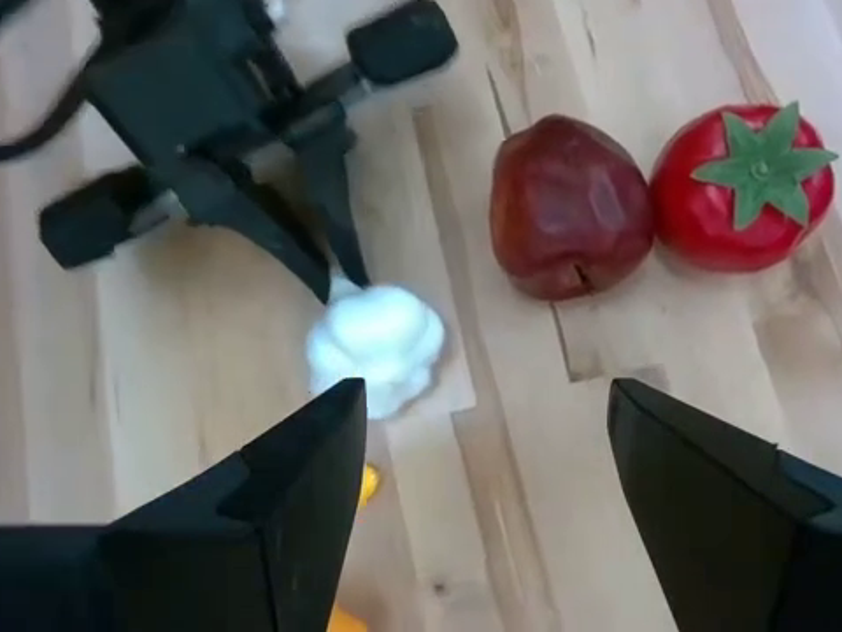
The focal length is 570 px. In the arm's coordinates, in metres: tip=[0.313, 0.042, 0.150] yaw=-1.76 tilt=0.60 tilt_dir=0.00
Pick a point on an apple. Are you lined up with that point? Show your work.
Apple: pixel (569, 193)
Going straight down, the gripper lands at: (517, 429)
Offset right in the picture ≈ 0.022 m
Offset up in the picture ≈ 0.086 m
Picture right, in the arm's axes = (cos(yaw), sin(yaw)) = (cos(-1.76), sin(-1.76)) = (-0.188, -0.982)
Picture up, in the arm's axes = (-sin(yaw), cos(yaw)) = (0.982, -0.188)
Move = offset right · picture right + offset up · picture up = 0.022 · (-0.188, -0.982) + 0.086 · (0.982, -0.188) = (0.080, -0.038) m
Target = tip + move = (0.313, 0.042) + (0.080, -0.038) = (0.393, 0.004) m
Length of the move = √(0.080² + (-0.038)²) = 0.089 m
Lined up (within 0.02 m)? 0.089 ≥ 0.02, so no
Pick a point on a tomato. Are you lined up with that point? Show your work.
Tomato: pixel (741, 185)
Going straight down, the gripper lands at: (517, 429)
Offset right in the picture ≈ 0.085 m
Offset up in the picture ≈ 0.086 m
Picture right, in the arm's axes = (cos(yaw), sin(yaw)) = (cos(-1.76), sin(-1.76)) = (-0.188, -0.982)
Picture up, in the arm's axes = (-sin(yaw), cos(yaw)) = (0.982, -0.188)
Move = offset right · picture right + offset up · picture up = 0.085 · (-0.188, -0.982) + 0.086 · (0.982, -0.188) = (0.068, -0.100) m
Target = tip + move = (0.313, 0.042) + (0.068, -0.100) = (0.381, -0.058) m
Length of the move = √(0.068² + (-0.100)²) = 0.121 m
Lined up (within 0.02 m)? 0.121 ≥ 0.02, so no
